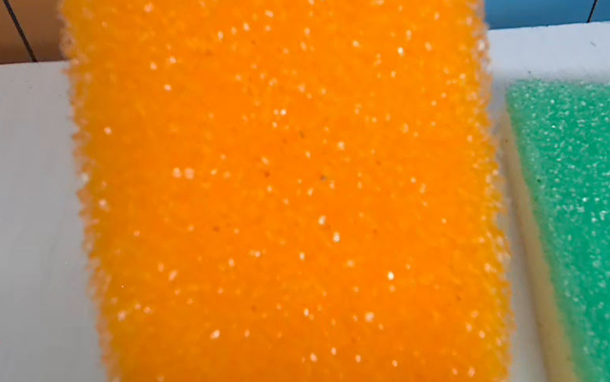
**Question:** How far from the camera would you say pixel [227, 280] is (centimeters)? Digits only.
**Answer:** 8.2

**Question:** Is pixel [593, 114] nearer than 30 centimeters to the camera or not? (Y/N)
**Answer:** Y

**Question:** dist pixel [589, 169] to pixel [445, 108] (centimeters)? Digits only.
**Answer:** 9.6

